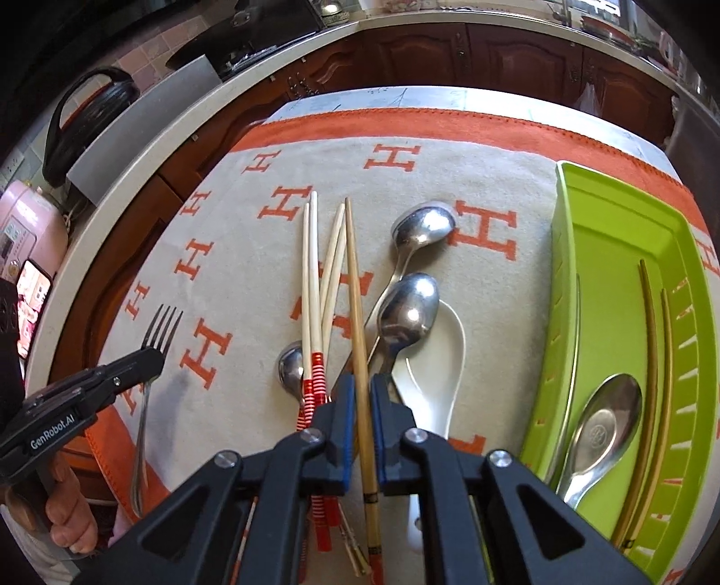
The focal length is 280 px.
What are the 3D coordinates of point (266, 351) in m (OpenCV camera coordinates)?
(-0.061, 0.026, 0.170)

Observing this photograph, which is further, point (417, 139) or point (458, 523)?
point (417, 139)

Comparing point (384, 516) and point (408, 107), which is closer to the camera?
point (384, 516)

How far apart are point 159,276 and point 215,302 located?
0.126 metres

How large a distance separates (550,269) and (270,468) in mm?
177

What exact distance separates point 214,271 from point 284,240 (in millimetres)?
74

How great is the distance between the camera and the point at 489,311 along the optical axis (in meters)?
0.143

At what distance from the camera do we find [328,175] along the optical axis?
23.5 cm

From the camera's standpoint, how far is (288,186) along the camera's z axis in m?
0.245

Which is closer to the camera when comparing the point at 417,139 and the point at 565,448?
the point at 565,448

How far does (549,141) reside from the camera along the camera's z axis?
189 millimetres

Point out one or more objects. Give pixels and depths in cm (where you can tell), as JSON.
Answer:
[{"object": "small spoon", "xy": [290, 364], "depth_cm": 15.6}, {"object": "brown chopstick", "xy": [353, 279]}, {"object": "white ceramic spoon", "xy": [443, 356], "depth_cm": 13.9}, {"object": "green tray", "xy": [598, 251]}]

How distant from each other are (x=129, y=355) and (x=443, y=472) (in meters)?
0.184

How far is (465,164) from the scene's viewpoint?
0.198 m

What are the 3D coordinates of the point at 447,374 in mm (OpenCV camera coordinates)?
(44, 33, 134)

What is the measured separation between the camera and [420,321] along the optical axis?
13.8cm

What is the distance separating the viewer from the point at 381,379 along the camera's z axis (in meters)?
0.115

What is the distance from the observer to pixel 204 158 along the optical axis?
15.40 inches
